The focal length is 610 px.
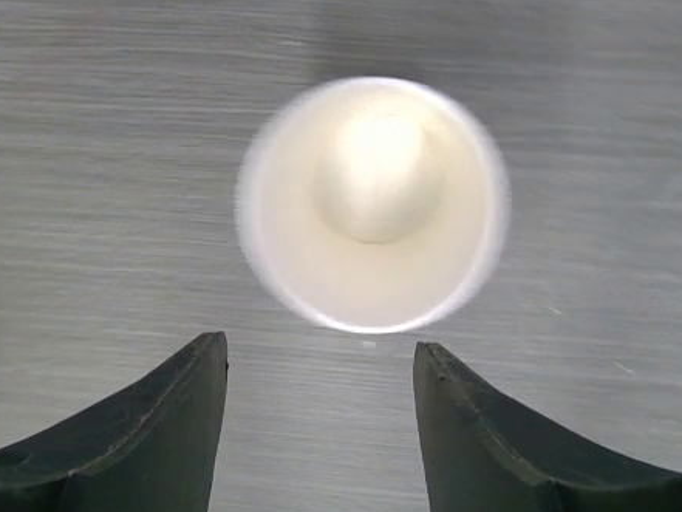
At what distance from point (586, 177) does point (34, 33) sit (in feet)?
0.90

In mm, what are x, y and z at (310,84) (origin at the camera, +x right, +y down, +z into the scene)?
(-15, -81, 290)

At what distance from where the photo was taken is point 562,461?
74 mm

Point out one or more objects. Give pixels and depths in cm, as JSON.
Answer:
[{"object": "single lidless cup", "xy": [373, 206], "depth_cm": 29.7}]

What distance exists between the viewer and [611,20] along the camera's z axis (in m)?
0.27

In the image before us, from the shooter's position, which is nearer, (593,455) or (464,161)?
(593,455)

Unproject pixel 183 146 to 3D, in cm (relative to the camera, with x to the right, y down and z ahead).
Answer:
(-7.8, -5.4, 30.2)

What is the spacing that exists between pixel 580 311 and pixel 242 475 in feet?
0.68

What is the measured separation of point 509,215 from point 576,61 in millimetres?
75

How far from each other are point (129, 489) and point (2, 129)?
0.944ft

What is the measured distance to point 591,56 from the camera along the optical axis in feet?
0.91

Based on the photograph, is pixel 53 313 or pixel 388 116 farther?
pixel 53 313

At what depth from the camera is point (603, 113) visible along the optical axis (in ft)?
0.93

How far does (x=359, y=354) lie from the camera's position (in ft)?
1.06

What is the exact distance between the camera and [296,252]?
24.6 cm

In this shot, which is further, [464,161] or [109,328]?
[109,328]

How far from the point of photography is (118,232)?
31.5cm

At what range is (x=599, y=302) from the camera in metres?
0.30
